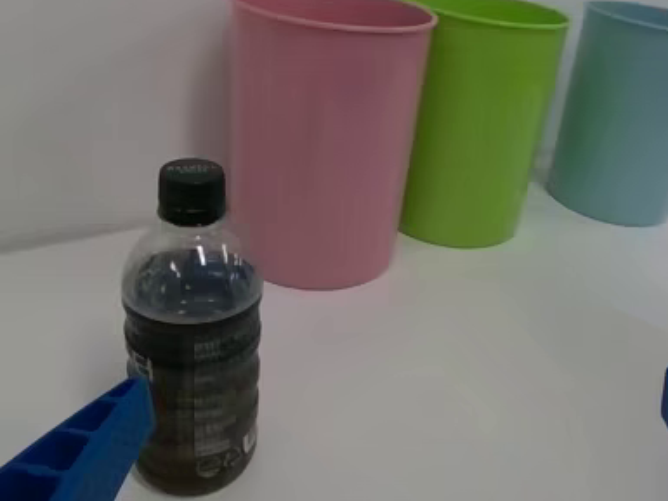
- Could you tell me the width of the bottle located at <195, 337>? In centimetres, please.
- About 6.6 cm.
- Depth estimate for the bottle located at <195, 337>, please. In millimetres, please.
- I'd say 324 mm.
